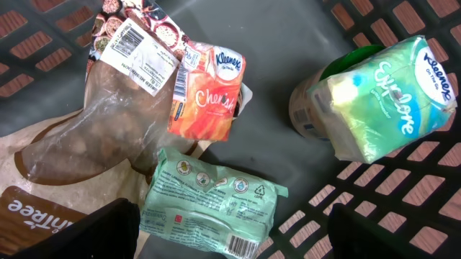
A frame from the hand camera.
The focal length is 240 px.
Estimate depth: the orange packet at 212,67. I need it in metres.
0.175
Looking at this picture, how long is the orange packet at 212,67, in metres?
0.072
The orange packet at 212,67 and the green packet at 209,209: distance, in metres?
0.115
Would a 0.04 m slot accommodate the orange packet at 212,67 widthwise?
nope
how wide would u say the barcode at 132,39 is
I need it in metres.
0.012
